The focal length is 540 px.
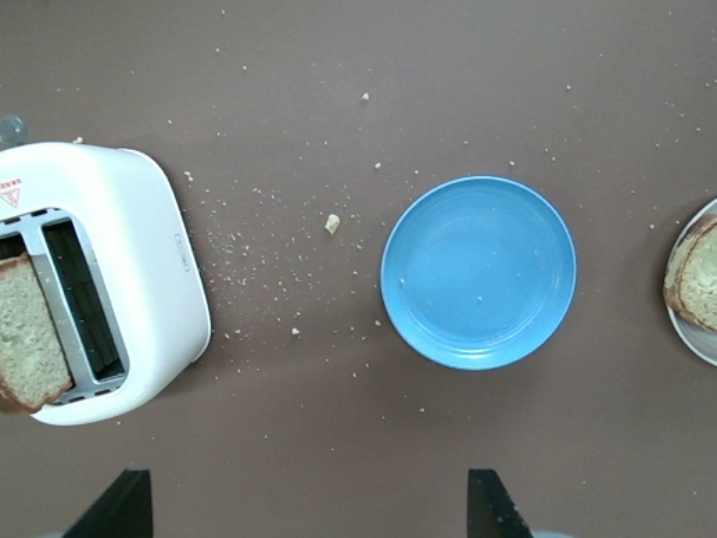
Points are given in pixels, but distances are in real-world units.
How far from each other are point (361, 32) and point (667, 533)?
2.116ft

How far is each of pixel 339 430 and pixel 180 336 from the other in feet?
0.712

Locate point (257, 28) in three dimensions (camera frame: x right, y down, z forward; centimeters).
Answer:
(-10.1, -23.8, 53.1)

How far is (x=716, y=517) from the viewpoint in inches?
24.00

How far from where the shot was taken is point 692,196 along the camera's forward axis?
1.840 feet

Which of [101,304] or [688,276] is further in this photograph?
[688,276]

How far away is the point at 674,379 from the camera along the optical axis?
1.928 feet

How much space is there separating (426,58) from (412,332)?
0.903 feet

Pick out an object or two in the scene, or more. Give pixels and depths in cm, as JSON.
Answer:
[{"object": "toaster", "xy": [135, 243], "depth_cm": 42.1}]

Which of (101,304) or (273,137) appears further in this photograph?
(273,137)

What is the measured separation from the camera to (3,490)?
0.596 m

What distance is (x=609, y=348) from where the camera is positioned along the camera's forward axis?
582 millimetres

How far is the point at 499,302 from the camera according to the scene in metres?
0.566

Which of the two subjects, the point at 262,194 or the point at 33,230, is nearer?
the point at 33,230

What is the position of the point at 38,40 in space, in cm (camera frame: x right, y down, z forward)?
(-32.1, -22.8, 52.9)

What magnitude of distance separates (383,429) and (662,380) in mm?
309

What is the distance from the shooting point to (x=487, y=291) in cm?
56.5

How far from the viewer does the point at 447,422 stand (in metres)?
0.591
